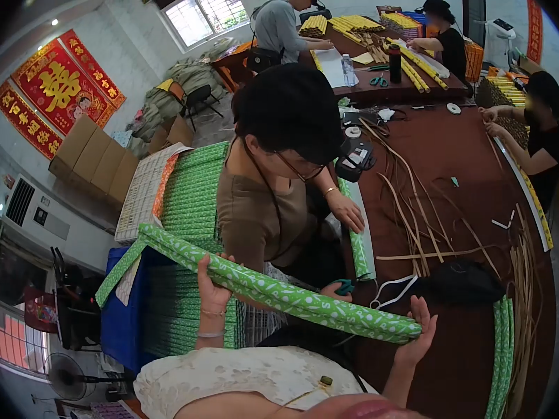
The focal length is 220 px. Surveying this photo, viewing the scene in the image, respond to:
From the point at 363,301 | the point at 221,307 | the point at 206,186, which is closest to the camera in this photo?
the point at 221,307

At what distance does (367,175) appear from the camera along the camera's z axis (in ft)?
2.492

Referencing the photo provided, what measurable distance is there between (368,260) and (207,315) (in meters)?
0.486

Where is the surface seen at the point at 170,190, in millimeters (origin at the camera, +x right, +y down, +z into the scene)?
(-651, -117, 1155)

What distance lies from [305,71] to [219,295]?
0.446m

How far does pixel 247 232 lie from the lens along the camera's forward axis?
1.672 ft

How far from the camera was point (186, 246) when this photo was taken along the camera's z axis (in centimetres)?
44.8

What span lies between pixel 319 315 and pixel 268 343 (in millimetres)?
461

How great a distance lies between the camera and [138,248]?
845 mm

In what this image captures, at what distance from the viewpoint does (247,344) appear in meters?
0.968

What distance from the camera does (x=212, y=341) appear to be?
14.30 inches

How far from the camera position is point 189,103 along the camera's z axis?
258.5cm

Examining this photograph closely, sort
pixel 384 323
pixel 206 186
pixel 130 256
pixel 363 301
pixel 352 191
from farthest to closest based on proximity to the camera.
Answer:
pixel 206 186
pixel 130 256
pixel 352 191
pixel 363 301
pixel 384 323

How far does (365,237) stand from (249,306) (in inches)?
31.57

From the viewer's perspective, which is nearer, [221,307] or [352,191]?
[221,307]

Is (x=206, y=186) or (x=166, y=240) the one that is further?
(x=206, y=186)

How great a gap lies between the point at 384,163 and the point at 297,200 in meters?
0.402

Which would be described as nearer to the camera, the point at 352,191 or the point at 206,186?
the point at 352,191

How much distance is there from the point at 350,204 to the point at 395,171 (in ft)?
0.842

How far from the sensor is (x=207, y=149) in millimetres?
1225

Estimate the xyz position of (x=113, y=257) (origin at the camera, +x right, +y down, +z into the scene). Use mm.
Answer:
(-1035, 292, 1015)

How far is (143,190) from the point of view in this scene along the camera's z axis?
112.5 cm

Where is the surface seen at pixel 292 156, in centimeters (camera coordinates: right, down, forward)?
(2.3, -9.5, 37.3)
